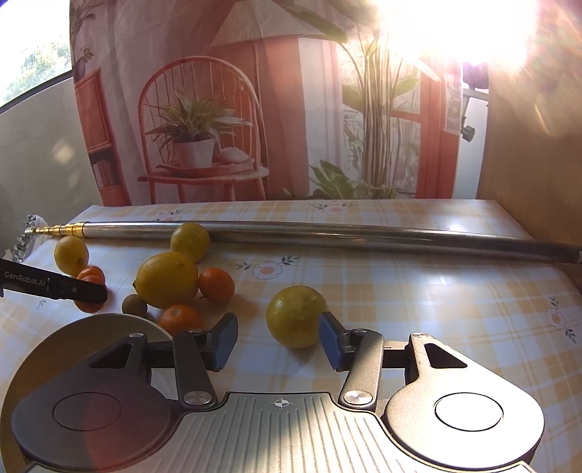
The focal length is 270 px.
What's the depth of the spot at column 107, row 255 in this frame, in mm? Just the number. 350
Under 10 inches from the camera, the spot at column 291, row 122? no
